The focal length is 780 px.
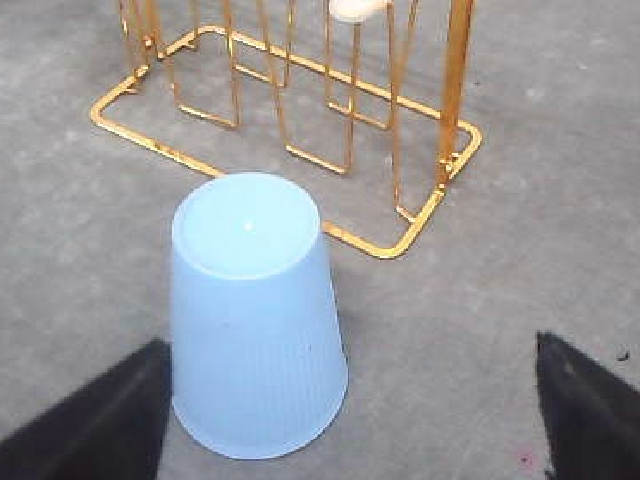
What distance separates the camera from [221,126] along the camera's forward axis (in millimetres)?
495

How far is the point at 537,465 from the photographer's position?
1.134 ft

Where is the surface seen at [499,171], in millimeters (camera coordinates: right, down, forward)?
(109, -42, 465)

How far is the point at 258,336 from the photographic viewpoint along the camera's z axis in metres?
0.298

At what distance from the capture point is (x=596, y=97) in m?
0.512

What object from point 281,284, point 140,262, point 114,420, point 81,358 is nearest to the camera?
point 114,420

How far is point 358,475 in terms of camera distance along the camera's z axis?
34.3 cm

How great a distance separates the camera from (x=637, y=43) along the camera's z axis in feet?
1.815

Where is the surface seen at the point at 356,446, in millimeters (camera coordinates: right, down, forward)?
(17, 91, 352)

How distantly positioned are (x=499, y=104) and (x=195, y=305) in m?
0.293

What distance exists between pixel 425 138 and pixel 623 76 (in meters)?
0.157

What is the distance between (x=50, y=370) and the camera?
379mm

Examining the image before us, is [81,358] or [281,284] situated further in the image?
[81,358]

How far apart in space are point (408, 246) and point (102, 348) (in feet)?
0.543

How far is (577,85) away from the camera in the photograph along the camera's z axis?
0.521m

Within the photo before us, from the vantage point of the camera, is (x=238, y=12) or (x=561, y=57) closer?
(x=561, y=57)

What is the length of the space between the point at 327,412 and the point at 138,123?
0.785 ft

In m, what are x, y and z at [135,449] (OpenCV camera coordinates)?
(-0.025, 0.028, 0.109)

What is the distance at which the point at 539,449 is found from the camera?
350mm

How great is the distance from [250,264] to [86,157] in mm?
231

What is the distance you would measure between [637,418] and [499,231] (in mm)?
343

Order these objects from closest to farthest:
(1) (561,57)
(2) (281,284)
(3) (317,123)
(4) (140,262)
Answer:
1. (2) (281,284)
2. (4) (140,262)
3. (3) (317,123)
4. (1) (561,57)

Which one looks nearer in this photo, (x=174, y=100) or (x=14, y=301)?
(x=14, y=301)
